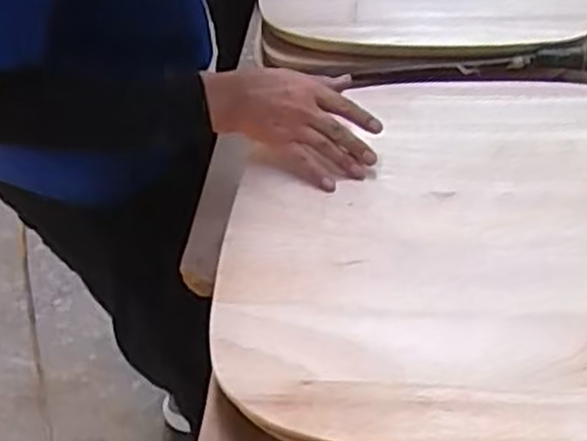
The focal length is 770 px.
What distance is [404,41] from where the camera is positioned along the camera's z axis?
2.796 ft

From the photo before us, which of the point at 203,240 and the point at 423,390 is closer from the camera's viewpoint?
the point at 423,390

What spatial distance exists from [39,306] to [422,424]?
1.449 meters

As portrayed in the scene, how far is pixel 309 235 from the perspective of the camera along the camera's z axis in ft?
2.272

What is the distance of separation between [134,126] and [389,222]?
256mm

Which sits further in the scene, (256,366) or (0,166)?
(0,166)

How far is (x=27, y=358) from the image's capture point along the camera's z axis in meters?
1.635

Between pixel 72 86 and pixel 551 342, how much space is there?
0.462 m

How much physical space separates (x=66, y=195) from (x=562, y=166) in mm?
539

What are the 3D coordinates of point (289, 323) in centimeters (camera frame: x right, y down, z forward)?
(-0.3, 8.4, 62.9)

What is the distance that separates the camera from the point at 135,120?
0.730 meters

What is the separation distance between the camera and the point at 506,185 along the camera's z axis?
711 mm

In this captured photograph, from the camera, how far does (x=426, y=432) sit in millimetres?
543

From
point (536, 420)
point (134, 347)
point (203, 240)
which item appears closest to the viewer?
point (536, 420)

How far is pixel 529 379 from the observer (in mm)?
558

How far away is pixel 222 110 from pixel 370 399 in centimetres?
31.5

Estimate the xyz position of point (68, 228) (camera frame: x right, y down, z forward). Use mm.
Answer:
(-268, 10, 957)

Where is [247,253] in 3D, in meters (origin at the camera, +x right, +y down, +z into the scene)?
(-0.040, 0.029, 0.690)

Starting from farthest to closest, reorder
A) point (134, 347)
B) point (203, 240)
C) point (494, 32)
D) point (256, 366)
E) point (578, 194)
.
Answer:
point (134, 347), point (494, 32), point (203, 240), point (578, 194), point (256, 366)

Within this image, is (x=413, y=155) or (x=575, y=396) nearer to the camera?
(x=575, y=396)

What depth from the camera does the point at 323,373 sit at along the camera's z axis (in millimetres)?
591

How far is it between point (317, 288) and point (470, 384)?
0.512ft

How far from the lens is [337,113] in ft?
2.372
